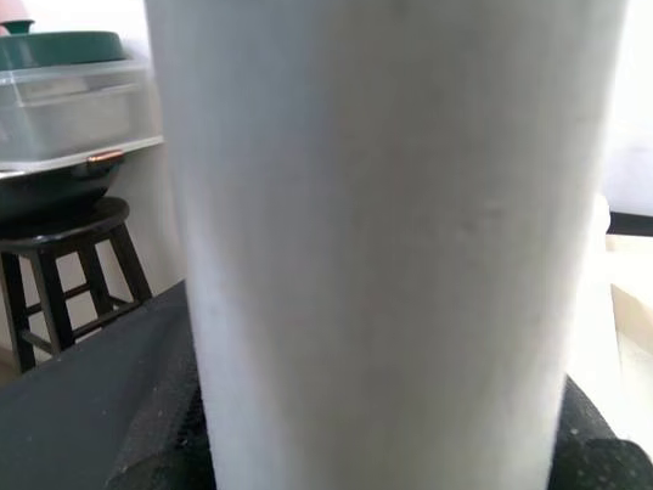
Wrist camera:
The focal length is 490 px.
Operator: does the camera sit more than 3.1 centimeters from the spot at (192, 489)
Answer yes or no.
Robot: yes
Operator: What's the depth to the spot at (133, 282), in cm?
Robot: about 99.4 centimeters
Operator: I need to know which is nearer the camera, the spot at (110, 117) or the spot at (589, 420).
Robot: the spot at (589, 420)
Operator: what is distance of the spot at (91, 269) to the camera
Give it in cm.
Robot: about 105.9 centimeters
Operator: For this image, determine the depth of the spot at (217, 458). Give it in cm.
Robot: about 6.2 centimeters
